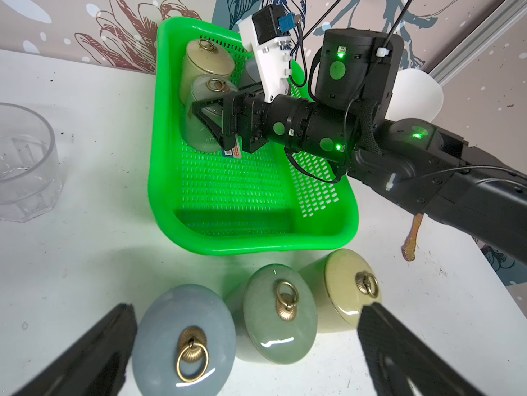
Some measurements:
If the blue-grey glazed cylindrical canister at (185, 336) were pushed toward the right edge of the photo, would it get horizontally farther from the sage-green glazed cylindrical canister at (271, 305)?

No.

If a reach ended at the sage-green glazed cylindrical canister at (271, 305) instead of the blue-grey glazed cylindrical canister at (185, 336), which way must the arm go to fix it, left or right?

Left.

